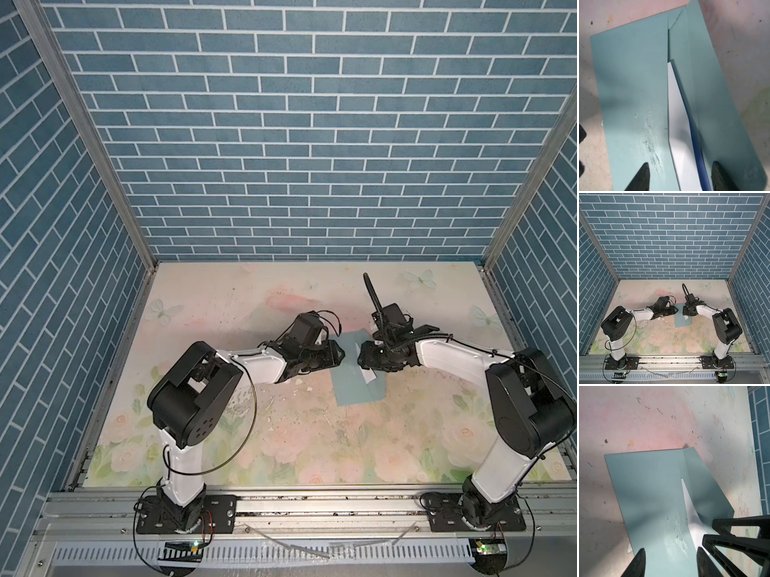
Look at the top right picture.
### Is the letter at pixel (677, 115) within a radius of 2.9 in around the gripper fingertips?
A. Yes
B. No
A

